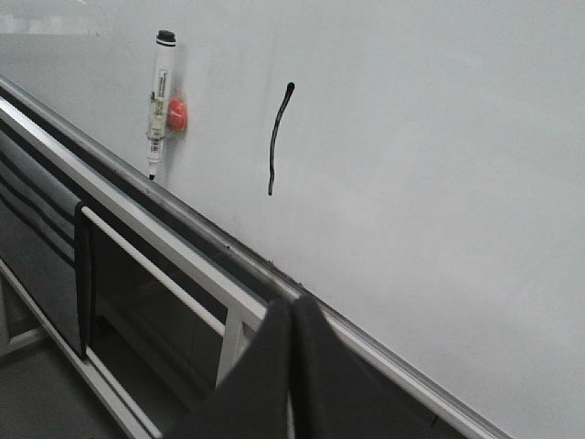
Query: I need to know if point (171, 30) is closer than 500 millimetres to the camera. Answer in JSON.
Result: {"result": true}
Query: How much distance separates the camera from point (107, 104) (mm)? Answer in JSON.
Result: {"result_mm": 483}
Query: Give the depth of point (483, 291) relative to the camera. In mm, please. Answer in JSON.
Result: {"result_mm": 255}
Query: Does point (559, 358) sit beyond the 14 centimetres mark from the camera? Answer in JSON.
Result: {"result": true}
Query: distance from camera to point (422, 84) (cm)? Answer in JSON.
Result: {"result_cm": 25.0}
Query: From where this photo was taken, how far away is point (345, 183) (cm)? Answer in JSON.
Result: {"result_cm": 30.0}
